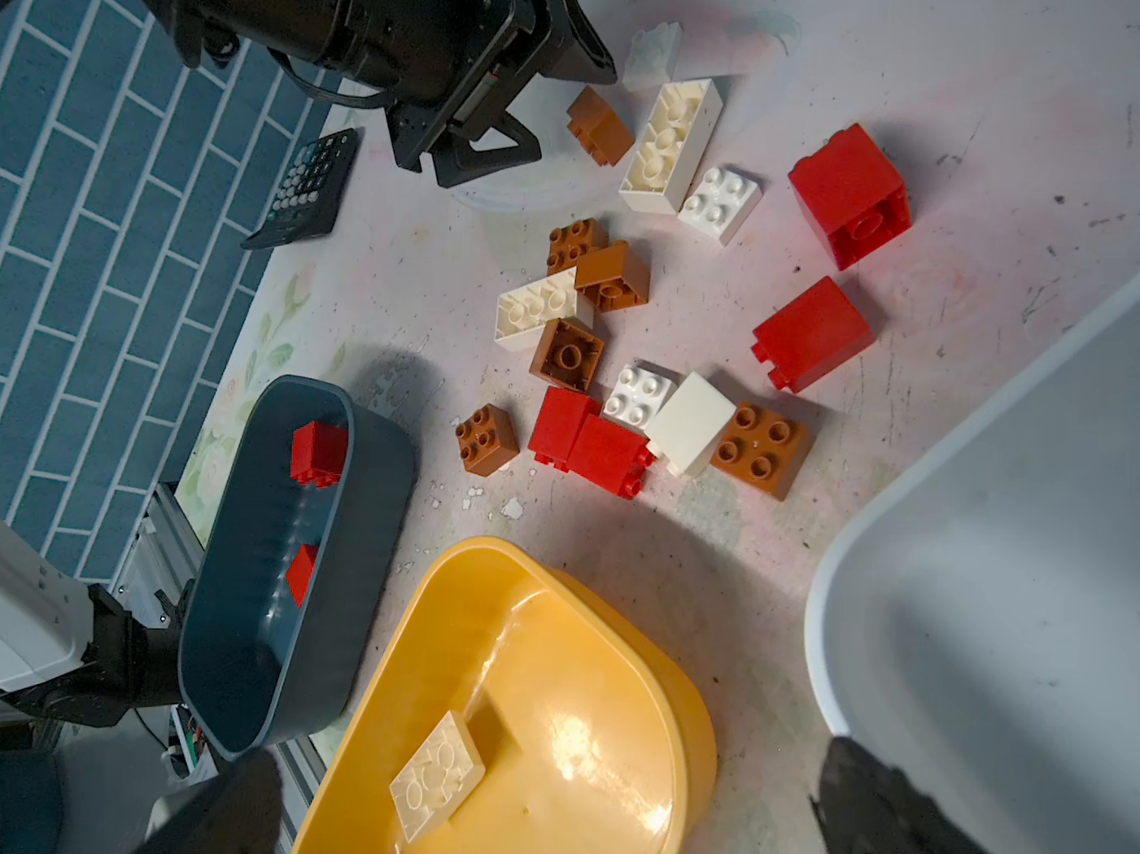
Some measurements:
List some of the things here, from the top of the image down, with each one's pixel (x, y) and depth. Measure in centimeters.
- white toy brick: [668, 152]; 31.1 cm
- white toy brick: [722, 198]; 29.5 cm
- red toy brick: [854, 200]; 23.3 cm
- black remote control: [306, 204]; 58.7 cm
- brown toy brick: [568, 244]; 34.4 cm
- brown toy brick: [613, 277]; 30.2 cm
- red toy brick: [819, 330]; 24.4 cm
- brown toy brick: [566, 355]; 32.9 cm
- white toy brick: [639, 393]; 30.0 cm
- red toy brick: [563, 413]; 32.1 cm
- white toy brick: [685, 432]; 27.3 cm
- brown toy brick: [487, 439]; 34.1 cm
- red toy brick: [319, 449]; 44.1 cm
- brown toy brick: [765, 450]; 24.3 cm
- dark blue plastic bin: [255, 668]; 46.0 cm
- white toy brick: [447, 767]; 30.5 cm

